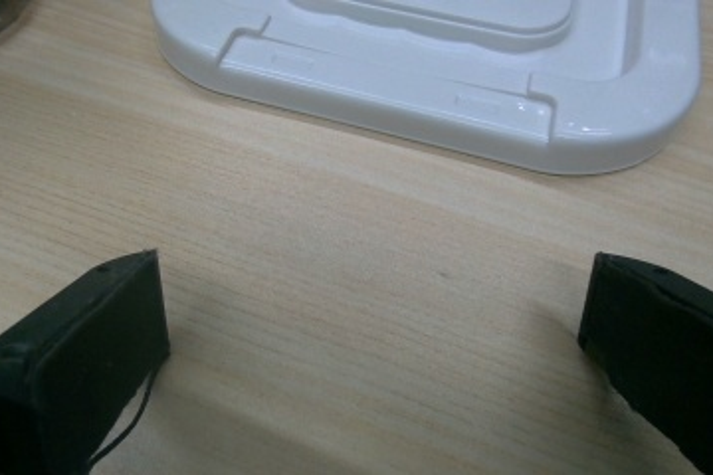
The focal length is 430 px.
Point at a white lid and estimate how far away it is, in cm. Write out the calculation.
Position in the image: (430, 90)
Endpoints: (206, 87), (698, 87)
Apparent span = 698 − 206 = 492 px
True span ≈ 13.8 cm
Distance from the camera = focal length × true span / apparent span = 430 × 13.8 / 492 = 12.1 cm
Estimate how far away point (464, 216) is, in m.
0.111
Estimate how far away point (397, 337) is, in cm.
9.7
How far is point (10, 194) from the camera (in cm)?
11.4
